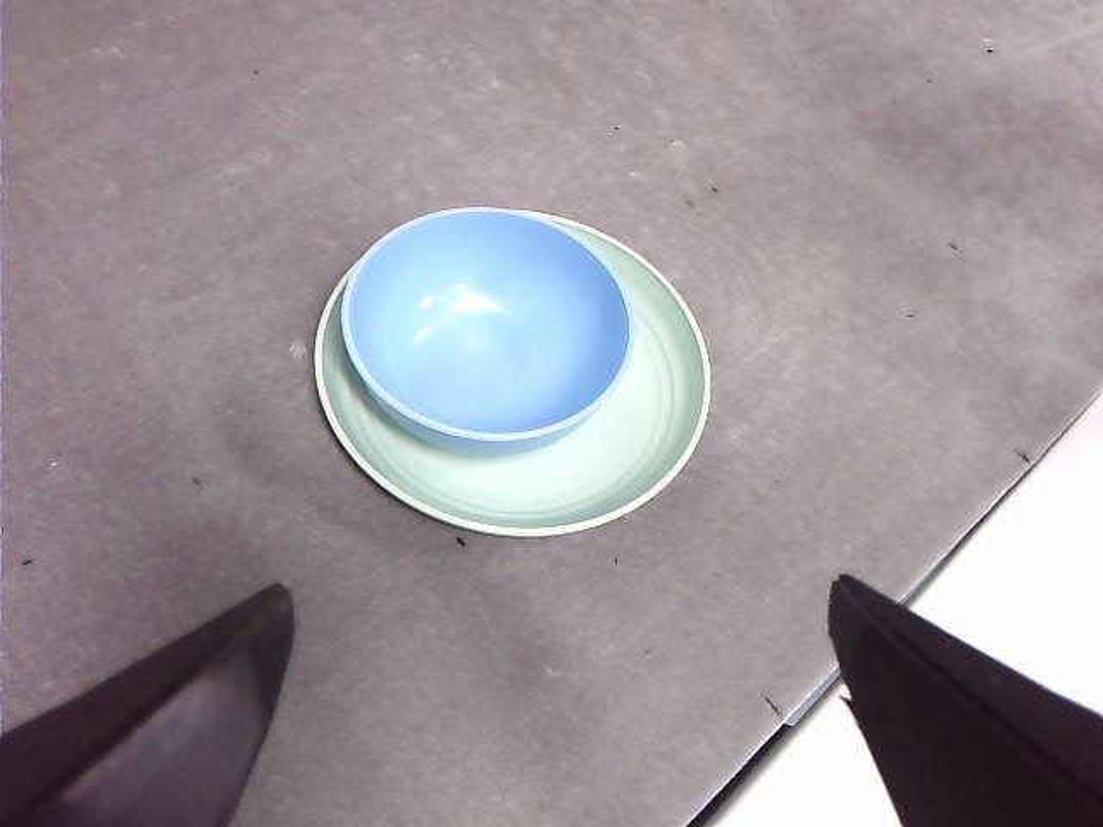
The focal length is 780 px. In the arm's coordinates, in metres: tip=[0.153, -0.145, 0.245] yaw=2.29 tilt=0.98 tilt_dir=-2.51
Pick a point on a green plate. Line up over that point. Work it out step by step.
Green plate: pixel (583, 481)
Spot straight below the gripper: (498, 823)
Error right in the picture ≈ 0.037 m
Error up in the picture ≈ 0.153 m
Picture right, in the arm's axes = (cos(yaw), sin(yaw)) = (cos(2.29), sin(2.29)) = (-0.659, 0.752)
Picture up, in the arm's axes = (-sin(yaw), cos(yaw)) = (-0.752, -0.659)
Move = error right × picture right + error up × picture up = 0.037 × (-0.659, 0.752) + 0.153 × (-0.752, -0.659) = (-0.139, -0.073) m
Goal = tip + move = (0.153, -0.145) + (-0.139, -0.073) = (0.014, -0.218) m
Distance to move = √((-0.139)² + (-0.073)²) = 0.157 m
Lined up before the move (within 0.02 m)? 0.157 ≥ 0.02, so no
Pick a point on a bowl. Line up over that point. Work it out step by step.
Bowl: pixel (488, 326)
Spot straight below the gripper: (498, 823)
Error right in the picture ≈ -0.016 m
Error up in the picture ≈ 0.237 m
Picture right, in the arm's axes = (cos(yaw), sin(yaw)) = (cos(2.29), sin(2.29)) = (-0.659, 0.752)
Picture up, in the arm's axes = (-sin(yaw), cos(yaw)) = (-0.752, -0.659)
Move = error right × picture right + error up × picture up = -0.016 × (-0.659, 0.752) + 0.237 × (-0.752, -0.659) = (-0.168, -0.168) m
Goal = tip + move = (0.153, -0.145) + (-0.168, -0.168) = (-0.015, -0.313) m
Distance to move = √((-0.168)² + (-0.168)²) = 0.238 m
Lined up before the move (within 0.02 m)? 0.238 ≥ 0.02, so no
